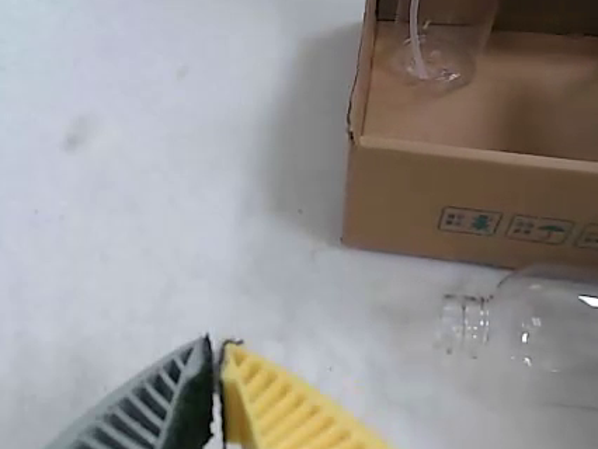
- the point at (x=476, y=421) distance to camera: 215 millimetres
- farther from viewpoint the box at pixel (x=506, y=195) vs the point at (x=294, y=38): The point at (x=294, y=38)
- Euclidean the point at (x=32, y=340)–the box at pixel (x=506, y=195): 181 millimetres
- depth margin the point at (x=271, y=20) over the point at (x=32, y=340): 126 millimetres
- nearest pick (the point at (x=117, y=118), the point at (x=79, y=376)): The point at (x=79, y=376)
- the point at (x=489, y=331) camera depth: 235 millimetres
